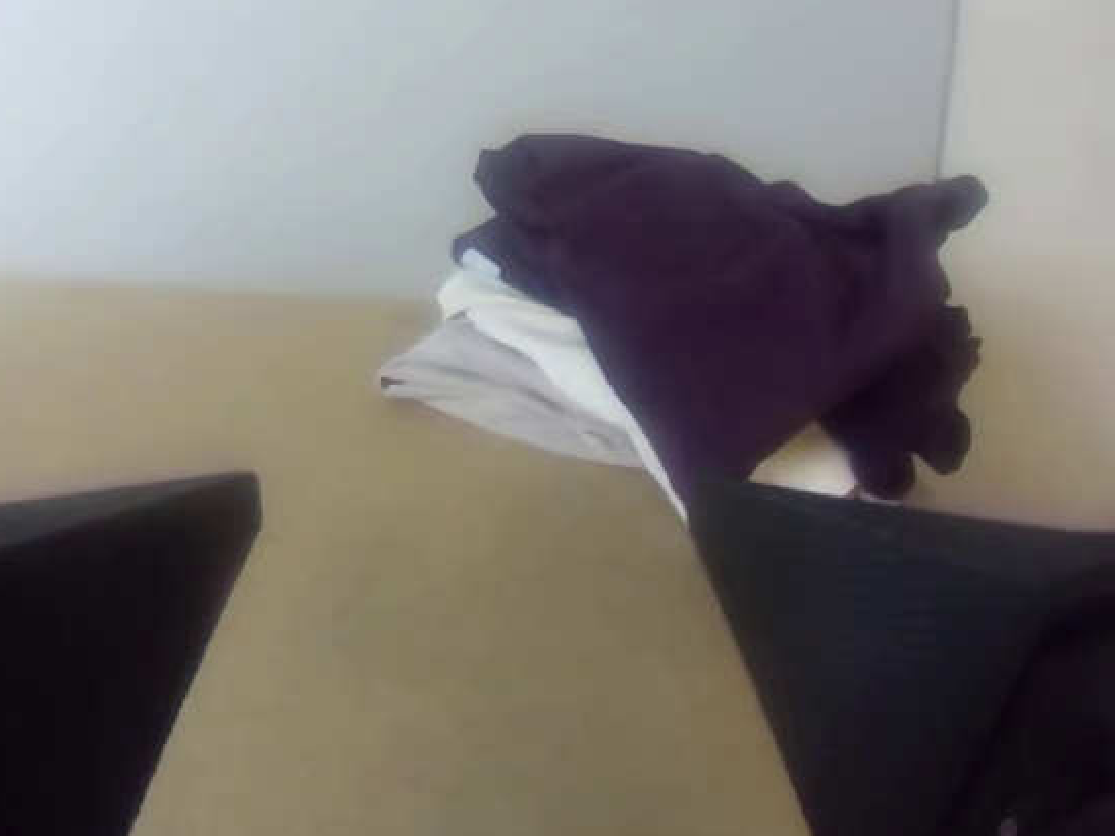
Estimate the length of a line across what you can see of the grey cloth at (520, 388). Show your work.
True size ≈ 4.4 cm
Opposite edges: (504, 434), (531, 359)
Size in the image = √((531 - 504)² + (434 - 359)²) = 80 px
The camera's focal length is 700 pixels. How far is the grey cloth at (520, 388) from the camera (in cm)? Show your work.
Distance = focal length · true size / size in the image = 700 · 4.4 / 80 = 38.5 cm
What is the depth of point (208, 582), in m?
0.09
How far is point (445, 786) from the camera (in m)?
0.18
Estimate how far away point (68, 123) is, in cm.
70.6
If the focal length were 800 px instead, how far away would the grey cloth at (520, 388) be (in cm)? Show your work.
Distance = focal length · true size / size in the image = 800 · 4.4 / 80 = 44.0 cm
